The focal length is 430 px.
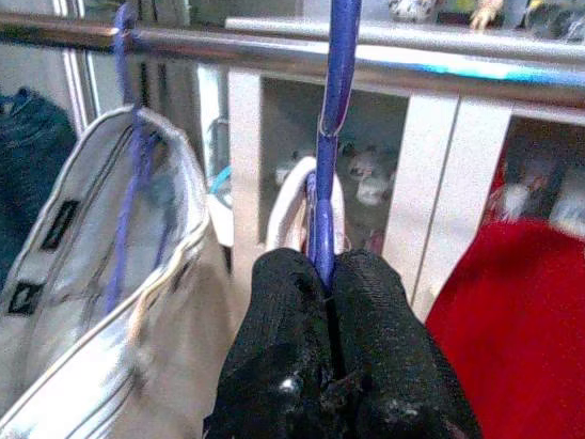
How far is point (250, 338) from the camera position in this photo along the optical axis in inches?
2.63

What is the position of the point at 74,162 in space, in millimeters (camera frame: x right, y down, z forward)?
(-161, -42, 315)

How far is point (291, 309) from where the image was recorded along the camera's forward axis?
0.070 meters

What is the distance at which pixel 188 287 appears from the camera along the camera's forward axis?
23.5 cm

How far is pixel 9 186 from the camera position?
383 mm

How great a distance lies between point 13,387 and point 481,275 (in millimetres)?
351

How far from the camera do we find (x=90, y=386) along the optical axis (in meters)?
0.178

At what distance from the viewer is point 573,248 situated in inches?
8.77

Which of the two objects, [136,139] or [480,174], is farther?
[480,174]

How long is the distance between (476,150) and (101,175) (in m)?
0.433

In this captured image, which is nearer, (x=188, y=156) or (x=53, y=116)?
(x=188, y=156)

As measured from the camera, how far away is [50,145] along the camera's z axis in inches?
17.46

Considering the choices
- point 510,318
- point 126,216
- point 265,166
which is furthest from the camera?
point 265,166

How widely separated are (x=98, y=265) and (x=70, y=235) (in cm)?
4.3

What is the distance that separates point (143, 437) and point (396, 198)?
1.595ft

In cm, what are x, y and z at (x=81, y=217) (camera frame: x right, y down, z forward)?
(-17.0, -0.2, 34.5)

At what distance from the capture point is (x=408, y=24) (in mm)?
809
